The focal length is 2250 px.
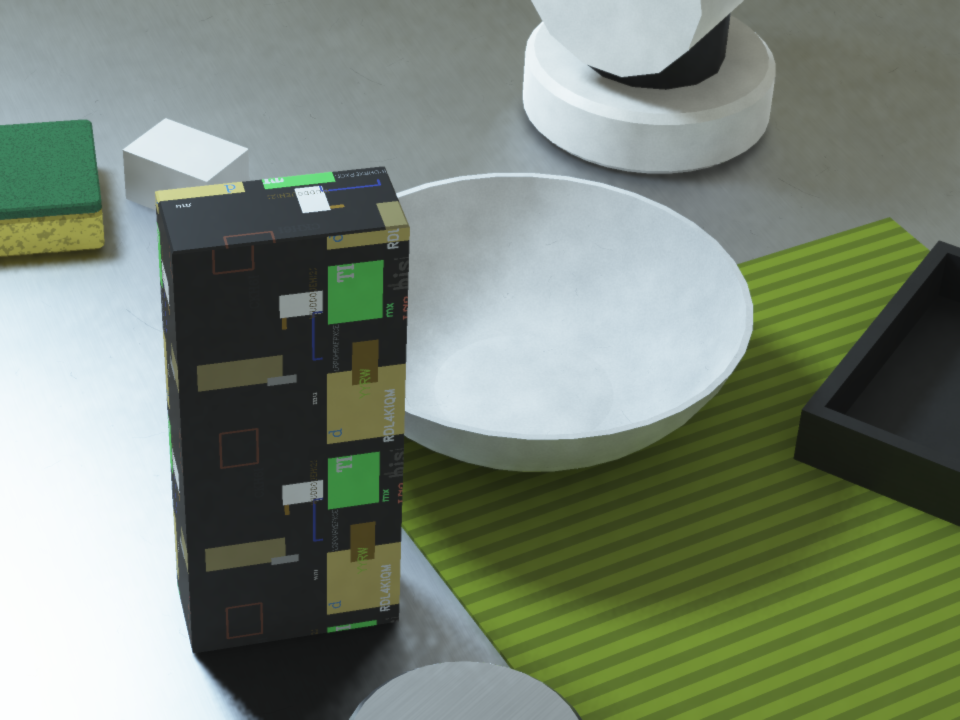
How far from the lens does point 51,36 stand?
1203 millimetres

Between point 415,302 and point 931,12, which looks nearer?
point 415,302

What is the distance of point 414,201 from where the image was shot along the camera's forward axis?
1.00 metres

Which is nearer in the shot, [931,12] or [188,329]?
[188,329]

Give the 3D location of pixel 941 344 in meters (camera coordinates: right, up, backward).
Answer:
(0.208, 0.007, -1.013)

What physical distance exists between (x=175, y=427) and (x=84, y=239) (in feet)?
0.88

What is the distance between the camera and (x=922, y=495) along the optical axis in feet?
3.03

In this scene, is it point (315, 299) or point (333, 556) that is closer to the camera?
point (315, 299)

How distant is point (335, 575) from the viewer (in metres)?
0.84

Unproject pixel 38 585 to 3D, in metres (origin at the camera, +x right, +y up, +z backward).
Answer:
(-0.171, -0.088, -0.875)

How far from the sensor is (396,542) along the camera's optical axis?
2.759 ft

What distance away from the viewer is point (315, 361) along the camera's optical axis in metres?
0.78

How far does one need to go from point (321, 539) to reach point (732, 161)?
39.4cm

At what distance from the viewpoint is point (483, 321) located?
3.307 feet

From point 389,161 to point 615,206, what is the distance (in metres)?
0.16

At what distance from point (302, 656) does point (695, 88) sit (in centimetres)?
40.6

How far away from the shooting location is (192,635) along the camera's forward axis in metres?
0.84
